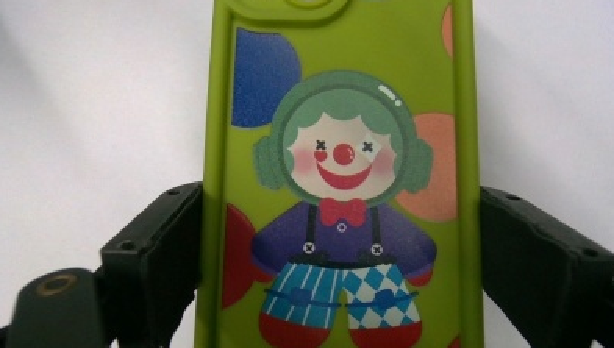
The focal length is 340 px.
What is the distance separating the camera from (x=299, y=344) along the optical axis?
7.6cm

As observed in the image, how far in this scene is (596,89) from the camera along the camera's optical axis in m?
0.141

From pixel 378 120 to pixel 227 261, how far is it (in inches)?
1.95

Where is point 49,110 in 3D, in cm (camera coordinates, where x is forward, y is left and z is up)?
(15.4, 11.9, 2.9)

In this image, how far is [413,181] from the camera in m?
0.082

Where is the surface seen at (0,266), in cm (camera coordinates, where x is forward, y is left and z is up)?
(14.1, 12.9, -3.9)

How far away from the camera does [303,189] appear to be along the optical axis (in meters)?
0.082

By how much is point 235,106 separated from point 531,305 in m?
0.077

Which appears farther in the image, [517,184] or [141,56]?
[141,56]

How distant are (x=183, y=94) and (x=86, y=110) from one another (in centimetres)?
4.6

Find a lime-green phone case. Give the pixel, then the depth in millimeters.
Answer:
(347,177), 82 millimeters

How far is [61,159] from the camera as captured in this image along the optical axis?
14.8cm

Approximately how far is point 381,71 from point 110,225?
0.410ft

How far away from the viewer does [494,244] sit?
0.076 metres

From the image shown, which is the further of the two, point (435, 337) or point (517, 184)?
point (517, 184)

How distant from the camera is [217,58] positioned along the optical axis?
8.5 cm

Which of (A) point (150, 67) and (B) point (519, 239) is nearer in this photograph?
(B) point (519, 239)

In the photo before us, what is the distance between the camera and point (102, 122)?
0.494ft
